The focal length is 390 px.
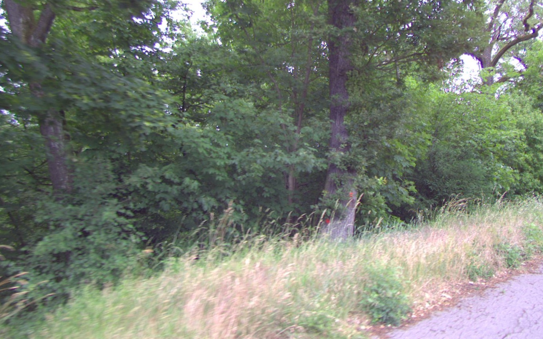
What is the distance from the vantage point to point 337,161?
8.53 meters

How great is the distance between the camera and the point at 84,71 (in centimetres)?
488

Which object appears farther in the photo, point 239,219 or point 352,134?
point 352,134

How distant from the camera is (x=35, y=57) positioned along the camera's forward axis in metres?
4.27

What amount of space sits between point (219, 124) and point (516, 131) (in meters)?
10.2

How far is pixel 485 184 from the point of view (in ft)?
40.8

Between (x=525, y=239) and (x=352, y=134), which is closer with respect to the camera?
(x=525, y=239)

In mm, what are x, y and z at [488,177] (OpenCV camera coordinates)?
(7547, 283, 13381)

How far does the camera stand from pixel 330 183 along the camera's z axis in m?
9.03

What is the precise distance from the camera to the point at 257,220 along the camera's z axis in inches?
371

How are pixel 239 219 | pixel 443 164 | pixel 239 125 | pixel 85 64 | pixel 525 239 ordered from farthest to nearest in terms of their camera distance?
pixel 443 164
pixel 239 125
pixel 239 219
pixel 525 239
pixel 85 64

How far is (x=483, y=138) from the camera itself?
50.6 ft

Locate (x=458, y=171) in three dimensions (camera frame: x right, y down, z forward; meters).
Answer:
(6.10, 0.06, 12.55)

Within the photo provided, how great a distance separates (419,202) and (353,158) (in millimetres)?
4246

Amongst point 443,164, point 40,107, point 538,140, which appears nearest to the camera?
point 40,107

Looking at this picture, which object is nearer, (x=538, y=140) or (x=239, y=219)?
(x=239, y=219)

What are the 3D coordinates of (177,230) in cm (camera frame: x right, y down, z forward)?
(-278, 174, 1160)

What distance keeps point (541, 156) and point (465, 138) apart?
282 centimetres

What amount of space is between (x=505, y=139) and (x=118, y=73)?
14.6 meters

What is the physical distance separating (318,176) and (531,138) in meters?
10.7

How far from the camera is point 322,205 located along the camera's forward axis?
29.1 ft

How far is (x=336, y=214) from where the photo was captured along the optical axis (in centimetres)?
883

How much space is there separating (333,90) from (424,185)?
7.73 metres
